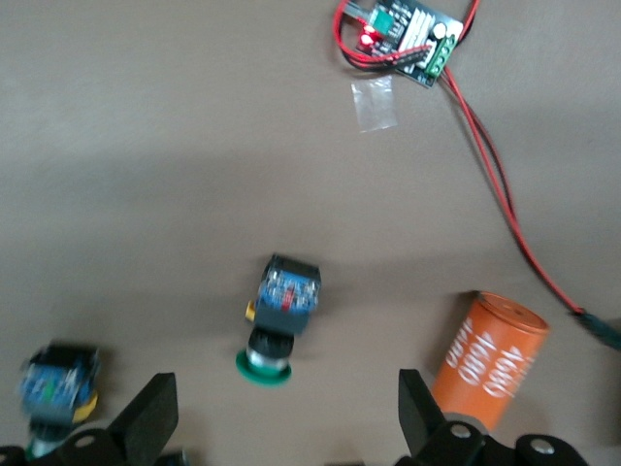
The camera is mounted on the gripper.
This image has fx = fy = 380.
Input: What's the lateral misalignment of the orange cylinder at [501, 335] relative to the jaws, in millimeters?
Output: 124 millimeters to the right
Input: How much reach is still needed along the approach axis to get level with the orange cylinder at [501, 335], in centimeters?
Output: 6.3 centimeters
